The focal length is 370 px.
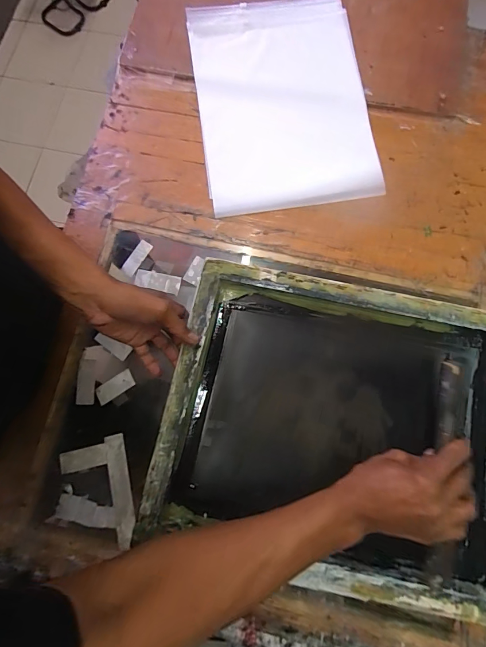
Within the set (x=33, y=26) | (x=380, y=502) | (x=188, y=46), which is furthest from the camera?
(x=33, y=26)

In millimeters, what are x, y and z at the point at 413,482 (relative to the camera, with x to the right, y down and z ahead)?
(166, 148, 381)

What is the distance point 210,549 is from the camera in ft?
1.239

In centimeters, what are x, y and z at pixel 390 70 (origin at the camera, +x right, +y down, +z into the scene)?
(24.7, -42.6, 55.6)

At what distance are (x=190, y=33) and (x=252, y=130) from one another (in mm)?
206

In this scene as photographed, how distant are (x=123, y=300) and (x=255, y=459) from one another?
0.267 metres

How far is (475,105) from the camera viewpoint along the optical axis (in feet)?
1.787

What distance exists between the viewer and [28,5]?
4.451ft

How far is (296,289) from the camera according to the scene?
0.494 metres

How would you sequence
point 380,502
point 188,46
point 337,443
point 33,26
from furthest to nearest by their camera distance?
point 33,26 > point 188,46 > point 337,443 > point 380,502

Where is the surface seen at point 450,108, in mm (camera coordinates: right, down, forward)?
(339, -353, 546)

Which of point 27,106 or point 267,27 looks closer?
point 267,27

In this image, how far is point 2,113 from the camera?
1.392 metres

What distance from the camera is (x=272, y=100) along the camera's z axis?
564 millimetres

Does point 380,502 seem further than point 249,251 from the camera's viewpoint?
No

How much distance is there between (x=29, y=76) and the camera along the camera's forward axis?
4.595 ft

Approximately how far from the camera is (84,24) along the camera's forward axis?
1.377m

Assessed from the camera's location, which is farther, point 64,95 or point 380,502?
point 64,95

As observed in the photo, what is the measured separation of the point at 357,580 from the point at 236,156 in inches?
23.04

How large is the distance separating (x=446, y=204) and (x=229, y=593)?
21.91 inches

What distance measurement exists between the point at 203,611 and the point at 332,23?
31.12 inches

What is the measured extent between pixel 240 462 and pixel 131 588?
0.193 meters

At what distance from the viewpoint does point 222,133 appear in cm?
57.4
